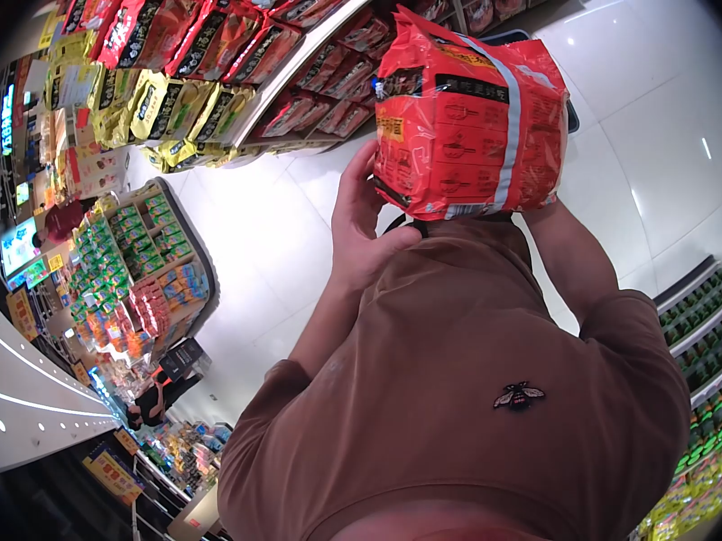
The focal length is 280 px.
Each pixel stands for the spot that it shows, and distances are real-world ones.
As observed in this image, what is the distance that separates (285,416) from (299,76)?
832 millimetres

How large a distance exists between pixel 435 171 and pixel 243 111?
719mm

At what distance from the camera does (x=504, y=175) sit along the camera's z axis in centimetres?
20.0

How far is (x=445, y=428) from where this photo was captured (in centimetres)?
15.3

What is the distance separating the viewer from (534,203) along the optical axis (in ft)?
0.769

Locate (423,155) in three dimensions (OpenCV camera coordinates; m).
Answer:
(0.046, -0.086, 0.191)

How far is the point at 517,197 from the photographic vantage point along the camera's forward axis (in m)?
0.219

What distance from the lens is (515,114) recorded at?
170 millimetres

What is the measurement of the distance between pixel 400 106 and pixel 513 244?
0.336 meters

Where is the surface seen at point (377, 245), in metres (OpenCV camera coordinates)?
(0.016, -0.024, 0.259)

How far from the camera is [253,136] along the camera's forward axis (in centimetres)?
77.9

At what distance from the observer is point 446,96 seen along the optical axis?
159 millimetres

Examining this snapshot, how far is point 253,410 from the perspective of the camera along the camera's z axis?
28.3 cm

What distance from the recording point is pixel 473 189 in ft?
0.656

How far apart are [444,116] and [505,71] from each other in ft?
0.270

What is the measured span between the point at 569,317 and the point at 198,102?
926mm

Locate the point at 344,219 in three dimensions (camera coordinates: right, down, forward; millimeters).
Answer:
(-17, -52, 280)
